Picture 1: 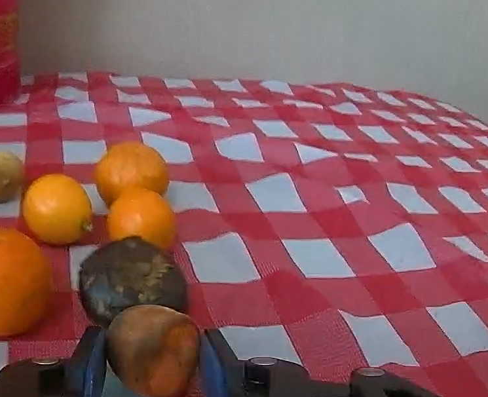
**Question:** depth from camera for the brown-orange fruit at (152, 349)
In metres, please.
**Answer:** Roughly 0.124 metres.

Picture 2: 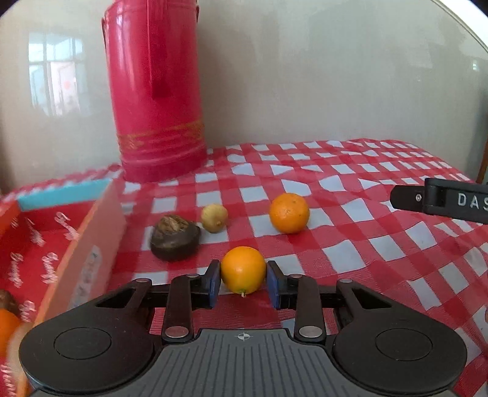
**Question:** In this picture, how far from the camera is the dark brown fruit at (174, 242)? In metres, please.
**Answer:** Roughly 0.182 metres.

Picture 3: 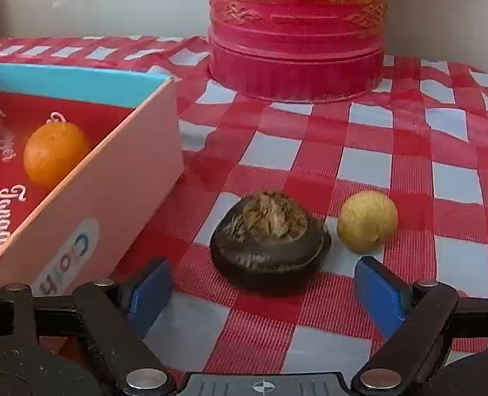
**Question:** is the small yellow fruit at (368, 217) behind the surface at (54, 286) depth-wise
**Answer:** Yes.

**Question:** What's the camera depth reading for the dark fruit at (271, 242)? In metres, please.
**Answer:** Roughly 0.149 metres.

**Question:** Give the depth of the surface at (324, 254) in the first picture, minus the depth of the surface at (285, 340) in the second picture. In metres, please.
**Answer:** 0.198 metres.

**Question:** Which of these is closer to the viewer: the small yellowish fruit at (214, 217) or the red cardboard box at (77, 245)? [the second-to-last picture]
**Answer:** The red cardboard box.

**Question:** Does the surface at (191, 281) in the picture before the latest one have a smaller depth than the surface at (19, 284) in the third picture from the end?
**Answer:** Yes.

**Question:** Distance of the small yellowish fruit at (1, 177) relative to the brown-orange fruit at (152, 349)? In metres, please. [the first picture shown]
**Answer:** Roughly 0.160 metres.

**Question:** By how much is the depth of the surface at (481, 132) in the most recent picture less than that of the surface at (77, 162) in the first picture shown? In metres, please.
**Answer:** 0.065 metres.

